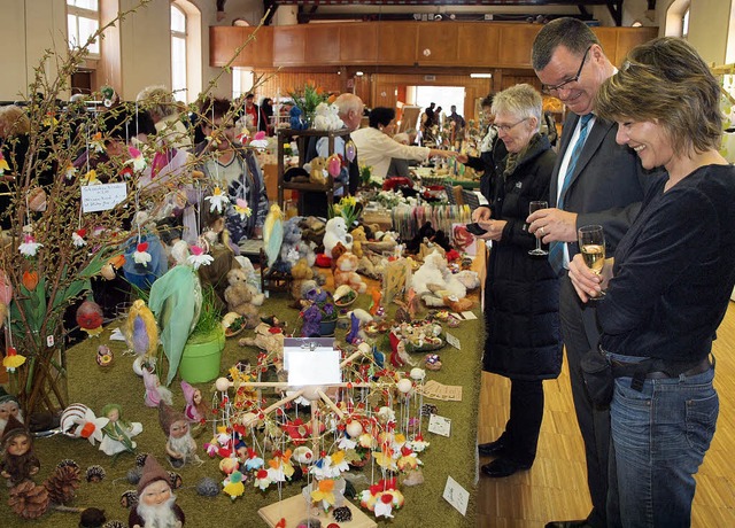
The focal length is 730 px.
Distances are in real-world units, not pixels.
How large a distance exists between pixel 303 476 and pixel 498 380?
2.76 metres

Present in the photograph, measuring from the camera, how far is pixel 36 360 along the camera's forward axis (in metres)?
1.76

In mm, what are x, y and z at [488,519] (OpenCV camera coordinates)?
(448, 944, 2711)

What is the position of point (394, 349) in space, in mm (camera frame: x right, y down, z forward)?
(84, 267, 2287)

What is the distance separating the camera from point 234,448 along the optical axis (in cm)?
153

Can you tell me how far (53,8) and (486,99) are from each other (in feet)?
20.1

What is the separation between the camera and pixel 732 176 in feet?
4.67

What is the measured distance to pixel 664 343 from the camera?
4.99 ft

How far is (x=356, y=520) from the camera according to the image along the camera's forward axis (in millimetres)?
1409

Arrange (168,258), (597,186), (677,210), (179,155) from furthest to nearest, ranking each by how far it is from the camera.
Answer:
(179,155)
(168,258)
(597,186)
(677,210)

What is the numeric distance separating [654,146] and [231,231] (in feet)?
6.68

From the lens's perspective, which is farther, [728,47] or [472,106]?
[472,106]

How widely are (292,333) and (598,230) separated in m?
1.21

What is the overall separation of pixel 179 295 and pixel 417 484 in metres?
0.82

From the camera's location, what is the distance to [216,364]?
2.12 m

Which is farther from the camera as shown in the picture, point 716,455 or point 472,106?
point 472,106

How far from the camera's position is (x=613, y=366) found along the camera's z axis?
1.59 m

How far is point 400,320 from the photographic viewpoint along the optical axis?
2.54 meters

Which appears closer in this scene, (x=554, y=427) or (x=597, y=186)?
(x=597, y=186)

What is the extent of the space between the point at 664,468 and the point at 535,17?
54.7 ft

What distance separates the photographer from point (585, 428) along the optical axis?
7.38 feet

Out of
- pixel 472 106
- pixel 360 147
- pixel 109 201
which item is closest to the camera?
pixel 109 201

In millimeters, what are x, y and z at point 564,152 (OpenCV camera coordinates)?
(615, -349, 2289)
